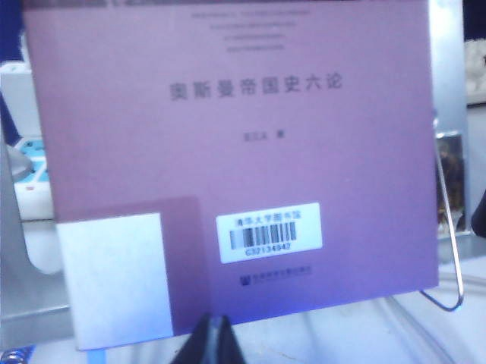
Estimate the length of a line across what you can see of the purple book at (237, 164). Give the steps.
Actual size ≈ 14.7 cm
Opposite edges: (50, 175), (434, 154)
Size in pixels = √((434 - 50)² + (175 - 154)²) = 385 px
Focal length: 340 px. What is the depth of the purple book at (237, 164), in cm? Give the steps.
Distance = focal length × actual size / size in pixels = 340 × 14.7 / 385 = 13.0 cm
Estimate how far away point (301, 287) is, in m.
0.138
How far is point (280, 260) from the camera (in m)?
0.135
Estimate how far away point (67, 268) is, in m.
0.120
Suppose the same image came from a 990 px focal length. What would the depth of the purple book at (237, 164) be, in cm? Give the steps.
Distance = focal length × actual size / size in pixels = 990 × 14.7 / 385 = 37.8 cm
